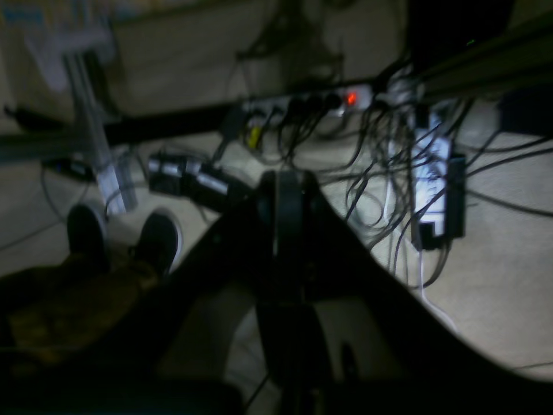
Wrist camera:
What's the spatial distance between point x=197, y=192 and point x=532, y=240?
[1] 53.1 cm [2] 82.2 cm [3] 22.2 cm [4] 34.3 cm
[2]
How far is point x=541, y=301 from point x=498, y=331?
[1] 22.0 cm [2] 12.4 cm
[2]
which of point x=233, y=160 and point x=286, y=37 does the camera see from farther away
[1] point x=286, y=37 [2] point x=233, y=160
[2]
